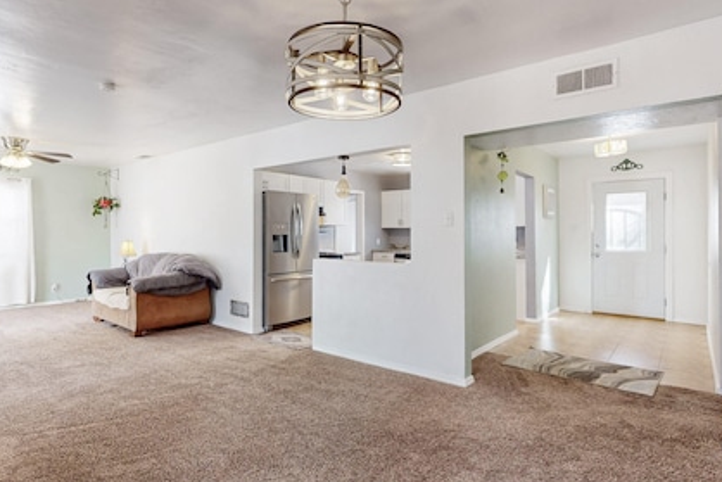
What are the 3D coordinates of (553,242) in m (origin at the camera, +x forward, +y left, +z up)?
(7.02, -2.99, -0.01)

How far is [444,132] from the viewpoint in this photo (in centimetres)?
379

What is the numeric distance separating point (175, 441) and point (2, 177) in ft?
22.2

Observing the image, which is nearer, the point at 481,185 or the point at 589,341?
the point at 481,185

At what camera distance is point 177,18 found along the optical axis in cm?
254

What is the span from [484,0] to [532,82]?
1.10m

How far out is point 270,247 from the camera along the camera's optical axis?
18.7 ft

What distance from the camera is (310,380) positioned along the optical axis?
154 inches

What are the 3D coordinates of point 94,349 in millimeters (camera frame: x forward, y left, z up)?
(4906, 2942, -1189)

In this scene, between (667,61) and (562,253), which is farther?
(562,253)

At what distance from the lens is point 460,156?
3704 mm

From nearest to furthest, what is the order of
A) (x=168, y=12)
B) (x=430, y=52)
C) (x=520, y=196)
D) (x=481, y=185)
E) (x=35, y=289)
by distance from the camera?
(x=168, y=12) → (x=430, y=52) → (x=481, y=185) → (x=520, y=196) → (x=35, y=289)

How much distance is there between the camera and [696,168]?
6.08 meters

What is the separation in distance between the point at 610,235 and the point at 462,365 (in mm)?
4375

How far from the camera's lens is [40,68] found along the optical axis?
327cm

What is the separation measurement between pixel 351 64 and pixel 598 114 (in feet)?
6.47

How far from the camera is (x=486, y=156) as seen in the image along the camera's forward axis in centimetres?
434

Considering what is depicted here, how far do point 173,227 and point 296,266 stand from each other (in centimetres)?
227

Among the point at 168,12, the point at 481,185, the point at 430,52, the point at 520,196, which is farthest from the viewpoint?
the point at 520,196

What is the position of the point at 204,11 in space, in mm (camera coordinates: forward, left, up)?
(2456, 877, 1290)

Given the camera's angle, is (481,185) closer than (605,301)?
Yes

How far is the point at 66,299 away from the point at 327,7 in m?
7.97

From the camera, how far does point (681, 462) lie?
8.32ft
